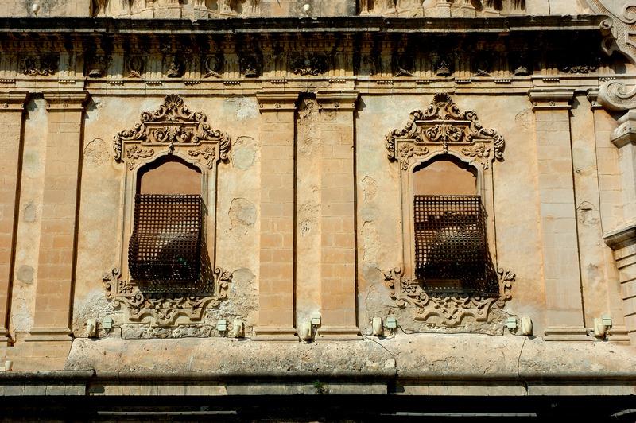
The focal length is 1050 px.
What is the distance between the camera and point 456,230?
50.3 feet

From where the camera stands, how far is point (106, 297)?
15367 millimetres

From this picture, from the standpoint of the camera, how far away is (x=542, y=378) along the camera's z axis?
569 inches

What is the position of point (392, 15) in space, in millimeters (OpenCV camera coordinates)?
(1190, -3137, 16734)

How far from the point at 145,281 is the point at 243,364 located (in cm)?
201

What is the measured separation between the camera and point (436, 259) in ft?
49.8

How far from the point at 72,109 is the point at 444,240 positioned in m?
6.05

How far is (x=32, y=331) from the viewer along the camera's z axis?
1509 centimetres

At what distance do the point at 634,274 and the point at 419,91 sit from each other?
4.24m

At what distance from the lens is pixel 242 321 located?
1519 centimetres

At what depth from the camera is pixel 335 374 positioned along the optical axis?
1414cm

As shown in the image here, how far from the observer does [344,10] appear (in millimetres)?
16531

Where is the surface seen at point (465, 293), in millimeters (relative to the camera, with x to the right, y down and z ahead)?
(2162, 1206, 15328)

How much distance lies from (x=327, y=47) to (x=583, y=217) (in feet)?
15.4

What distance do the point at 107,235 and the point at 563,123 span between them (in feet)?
23.4

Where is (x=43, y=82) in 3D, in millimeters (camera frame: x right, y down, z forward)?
(-4274, -2010, 16266)

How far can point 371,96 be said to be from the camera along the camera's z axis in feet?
53.3

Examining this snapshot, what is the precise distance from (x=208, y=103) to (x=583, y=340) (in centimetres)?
666
